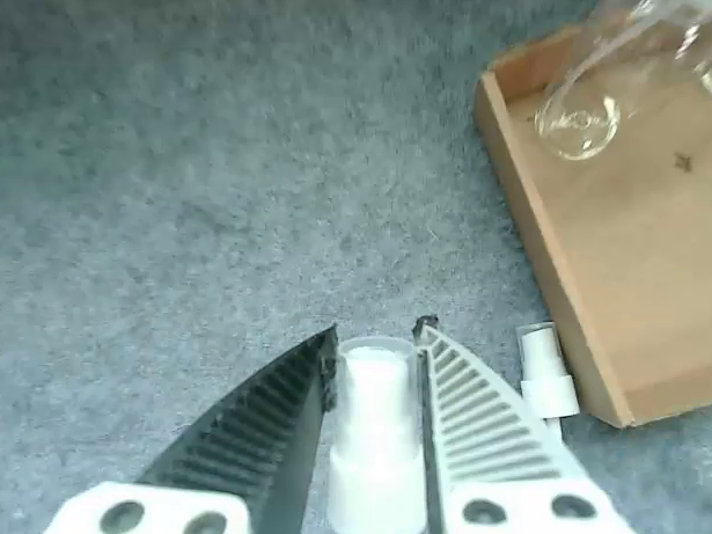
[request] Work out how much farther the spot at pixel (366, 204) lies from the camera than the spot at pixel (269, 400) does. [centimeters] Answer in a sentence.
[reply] Along the optical axis, the spot at pixel (366, 204) is offset behind the spot at pixel (269, 400) by 15.1 cm.
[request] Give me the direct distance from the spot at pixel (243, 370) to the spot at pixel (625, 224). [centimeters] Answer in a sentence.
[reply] The direct distance between the spot at pixel (243, 370) and the spot at pixel (625, 224) works out to 19.6 cm.
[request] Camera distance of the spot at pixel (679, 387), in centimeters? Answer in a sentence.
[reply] Measured from the camera, the spot at pixel (679, 387) is 22.7 cm away.
